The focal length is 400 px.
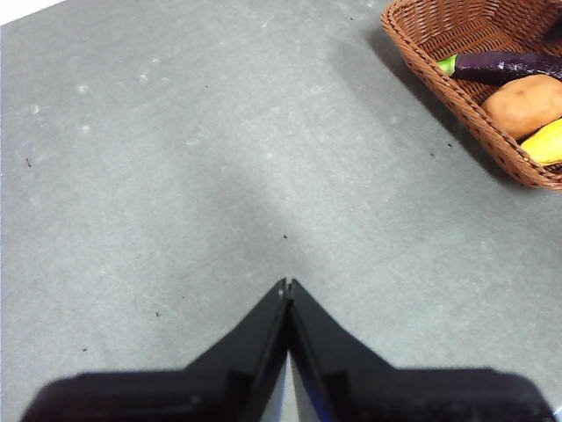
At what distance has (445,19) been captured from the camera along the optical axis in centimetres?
52.3

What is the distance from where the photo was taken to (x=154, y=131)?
497 millimetres

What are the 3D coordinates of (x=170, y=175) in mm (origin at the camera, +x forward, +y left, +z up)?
(465, 136, 43)

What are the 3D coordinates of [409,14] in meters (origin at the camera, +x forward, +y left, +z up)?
(0.492, -0.150, 0.242)

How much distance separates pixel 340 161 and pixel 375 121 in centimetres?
7.0

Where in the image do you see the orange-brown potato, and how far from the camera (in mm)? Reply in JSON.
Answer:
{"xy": [522, 104], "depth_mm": 417}

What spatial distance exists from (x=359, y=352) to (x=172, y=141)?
44.8 cm

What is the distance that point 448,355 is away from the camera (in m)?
0.358

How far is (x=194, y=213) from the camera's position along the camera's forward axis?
0.440 metres

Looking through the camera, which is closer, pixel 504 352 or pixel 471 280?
pixel 504 352

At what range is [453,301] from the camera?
0.380m

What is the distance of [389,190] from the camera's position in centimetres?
43.7

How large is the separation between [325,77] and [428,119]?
140 millimetres

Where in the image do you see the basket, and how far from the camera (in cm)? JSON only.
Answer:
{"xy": [421, 53], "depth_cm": 44.5}

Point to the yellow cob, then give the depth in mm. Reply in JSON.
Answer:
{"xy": [546, 141], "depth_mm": 408}

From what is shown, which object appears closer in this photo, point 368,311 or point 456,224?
point 368,311

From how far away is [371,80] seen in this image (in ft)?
1.666

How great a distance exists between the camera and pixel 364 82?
507mm

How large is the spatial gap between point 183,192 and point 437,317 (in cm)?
29.7

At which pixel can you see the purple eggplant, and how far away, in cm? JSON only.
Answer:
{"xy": [510, 66], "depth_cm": 45.8}

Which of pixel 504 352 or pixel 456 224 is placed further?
pixel 456 224
